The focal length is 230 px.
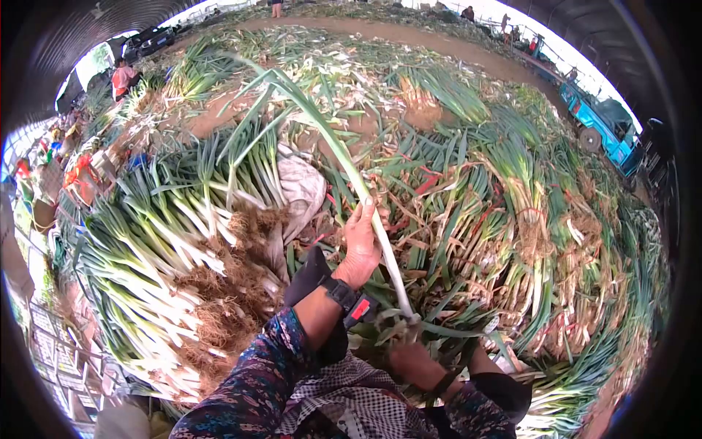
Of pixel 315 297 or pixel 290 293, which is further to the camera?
pixel 290 293

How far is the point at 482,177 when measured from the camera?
36.37 inches

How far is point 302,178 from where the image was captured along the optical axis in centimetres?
105.4

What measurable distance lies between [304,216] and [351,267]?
2.089 ft

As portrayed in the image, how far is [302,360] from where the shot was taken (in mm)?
309

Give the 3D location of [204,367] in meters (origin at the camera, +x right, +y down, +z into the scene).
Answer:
(-0.380, 0.424, 0.424)

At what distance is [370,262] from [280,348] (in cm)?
21.5

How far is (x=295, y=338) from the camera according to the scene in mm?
319

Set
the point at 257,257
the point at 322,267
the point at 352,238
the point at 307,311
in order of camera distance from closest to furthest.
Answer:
the point at 307,311 < the point at 352,238 < the point at 322,267 < the point at 257,257

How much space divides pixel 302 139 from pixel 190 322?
3.636 feet

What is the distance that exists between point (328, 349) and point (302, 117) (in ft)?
4.47

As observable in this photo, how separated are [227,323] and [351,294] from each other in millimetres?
470

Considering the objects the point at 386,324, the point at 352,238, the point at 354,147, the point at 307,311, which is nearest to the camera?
the point at 307,311

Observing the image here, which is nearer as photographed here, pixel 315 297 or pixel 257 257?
pixel 315 297

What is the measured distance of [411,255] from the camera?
79.4 centimetres

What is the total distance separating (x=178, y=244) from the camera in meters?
0.59

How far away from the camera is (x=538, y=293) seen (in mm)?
621

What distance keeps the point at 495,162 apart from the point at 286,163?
3.566 feet

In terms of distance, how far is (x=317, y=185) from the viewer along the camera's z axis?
41.06 inches

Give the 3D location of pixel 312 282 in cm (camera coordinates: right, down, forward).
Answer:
(-5.6, 13.2, 41.8)

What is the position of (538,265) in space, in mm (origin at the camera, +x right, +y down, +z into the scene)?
(826, 217, 652)

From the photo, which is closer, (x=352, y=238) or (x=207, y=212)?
(x=352, y=238)

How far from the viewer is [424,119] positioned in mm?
1365
